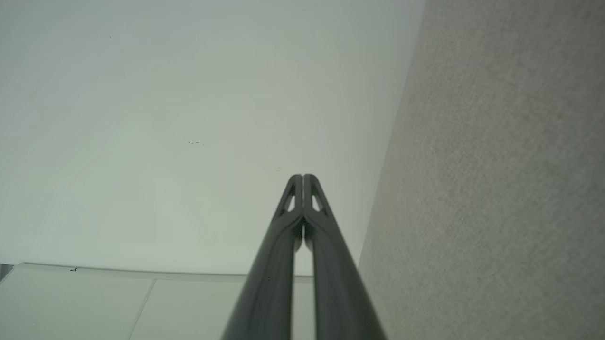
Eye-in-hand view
1. The surface at [182, 160] is how far from the surface at [211, 214], in cm? Digits only.
20.4
2. Is the surface at [515, 281] less than 7 cm from the camera? True or false?
False
3. What's the depth of the surface at [209, 228] in this frame, in cm? Digits only.
79.7
4. Is the surface at [203, 120] set back farther from the camera than the surface at [211, 214]? True or false?
False
5. Looking at this photo, what's the depth of the surface at [47, 197], in cm? Digits only.
75.0
